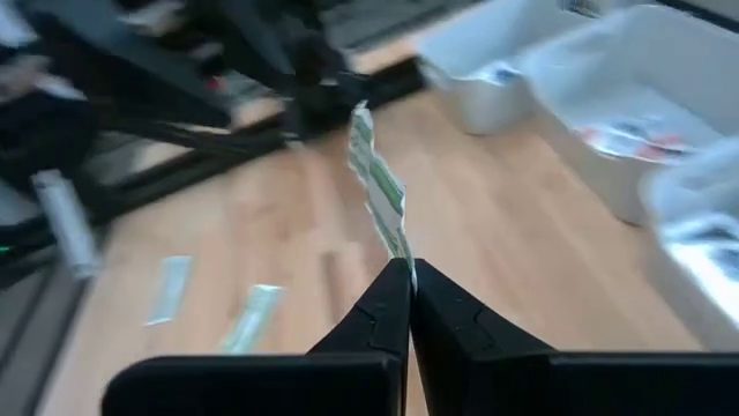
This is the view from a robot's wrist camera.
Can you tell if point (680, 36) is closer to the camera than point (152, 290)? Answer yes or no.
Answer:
yes
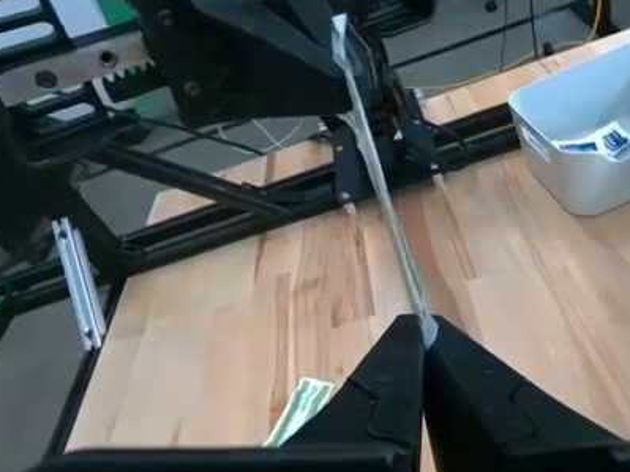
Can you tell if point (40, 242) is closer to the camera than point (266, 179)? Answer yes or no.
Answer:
no
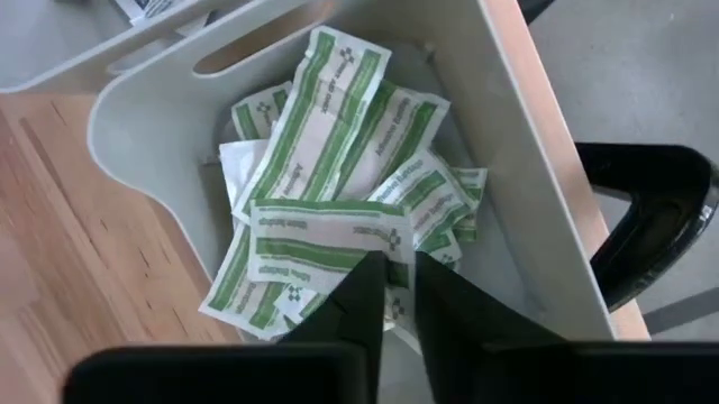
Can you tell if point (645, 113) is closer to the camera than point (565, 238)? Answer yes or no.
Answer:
no
